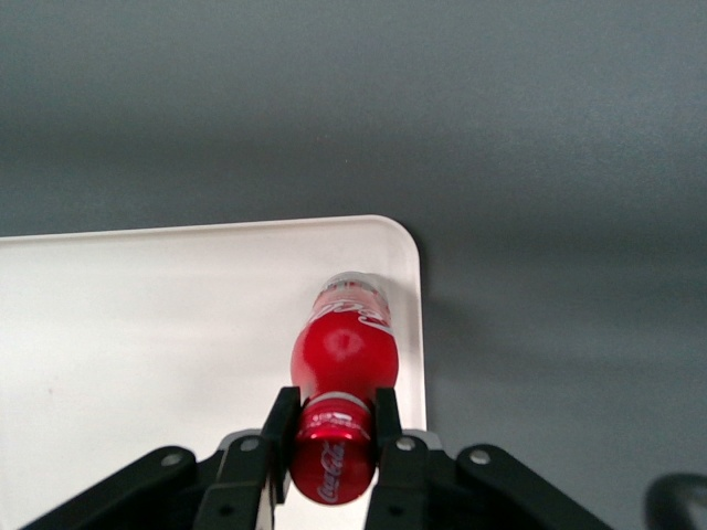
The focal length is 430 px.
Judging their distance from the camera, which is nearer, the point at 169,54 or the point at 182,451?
the point at 182,451

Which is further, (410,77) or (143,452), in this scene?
(143,452)

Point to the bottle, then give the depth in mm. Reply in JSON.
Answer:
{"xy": [343, 353], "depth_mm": 167}

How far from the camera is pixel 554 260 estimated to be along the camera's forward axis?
0.305 m

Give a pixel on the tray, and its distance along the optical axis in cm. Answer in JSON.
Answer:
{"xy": [144, 331], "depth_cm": 33.4}

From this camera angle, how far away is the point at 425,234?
312mm

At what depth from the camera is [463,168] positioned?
12.08 inches

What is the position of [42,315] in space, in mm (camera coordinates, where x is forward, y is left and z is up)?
(341, 255, -40)

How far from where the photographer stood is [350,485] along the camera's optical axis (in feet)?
0.406

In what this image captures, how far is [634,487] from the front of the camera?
0.310 metres

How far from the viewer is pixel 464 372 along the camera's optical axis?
0.316 metres

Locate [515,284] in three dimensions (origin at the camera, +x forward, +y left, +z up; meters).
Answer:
(0.309, -0.114, -0.014)

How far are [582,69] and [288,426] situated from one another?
1.010 ft

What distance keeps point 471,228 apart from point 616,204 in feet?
0.339

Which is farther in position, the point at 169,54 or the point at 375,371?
the point at 169,54

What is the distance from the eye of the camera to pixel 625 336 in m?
0.304

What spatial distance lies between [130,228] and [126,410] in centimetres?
14.6

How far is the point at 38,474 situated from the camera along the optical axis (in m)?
0.349

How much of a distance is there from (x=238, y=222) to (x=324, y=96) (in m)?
0.114
